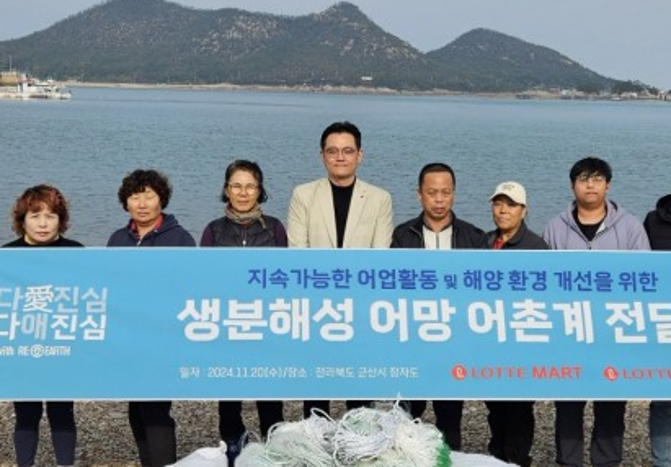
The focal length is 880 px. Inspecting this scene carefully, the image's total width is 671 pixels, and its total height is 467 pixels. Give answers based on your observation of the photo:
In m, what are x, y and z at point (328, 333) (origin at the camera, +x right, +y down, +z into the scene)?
(-0.04, 0.63, 5.56)

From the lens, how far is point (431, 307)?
221 inches

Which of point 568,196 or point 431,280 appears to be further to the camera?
point 568,196

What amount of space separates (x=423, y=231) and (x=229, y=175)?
4.43ft

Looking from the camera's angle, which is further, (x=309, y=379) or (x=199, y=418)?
(x=199, y=418)

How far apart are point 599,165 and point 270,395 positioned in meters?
2.56

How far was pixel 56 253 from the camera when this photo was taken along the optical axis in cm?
573

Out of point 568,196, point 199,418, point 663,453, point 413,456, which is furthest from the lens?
point 568,196

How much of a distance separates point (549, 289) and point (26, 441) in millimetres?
3576

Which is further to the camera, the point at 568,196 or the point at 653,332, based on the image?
the point at 568,196

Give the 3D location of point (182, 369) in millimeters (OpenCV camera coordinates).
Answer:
(-956, 853, 5567)

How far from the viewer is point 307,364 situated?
18.1 feet

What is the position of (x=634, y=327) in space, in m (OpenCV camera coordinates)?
(1.92, 0.60, 5.60)

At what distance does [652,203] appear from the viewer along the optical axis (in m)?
32.6

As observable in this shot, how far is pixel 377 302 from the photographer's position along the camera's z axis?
5618 mm

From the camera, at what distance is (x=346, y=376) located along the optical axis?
18.1ft

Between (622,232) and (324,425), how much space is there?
91.6 inches

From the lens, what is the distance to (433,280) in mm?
5661

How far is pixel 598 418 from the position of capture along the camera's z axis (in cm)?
609

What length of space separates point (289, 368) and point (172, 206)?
2497cm

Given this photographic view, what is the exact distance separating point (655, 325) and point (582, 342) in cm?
50

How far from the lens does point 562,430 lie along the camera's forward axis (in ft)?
20.0

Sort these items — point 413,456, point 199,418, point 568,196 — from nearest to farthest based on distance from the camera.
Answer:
point 413,456 < point 199,418 < point 568,196
